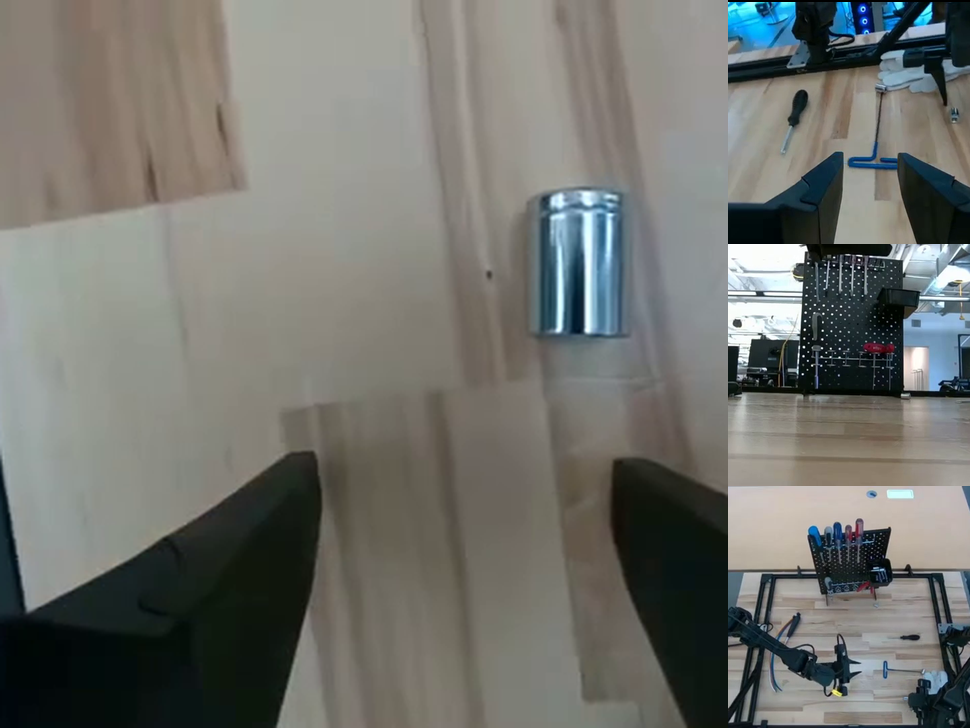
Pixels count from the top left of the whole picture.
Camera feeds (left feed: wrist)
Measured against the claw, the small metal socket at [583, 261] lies right.
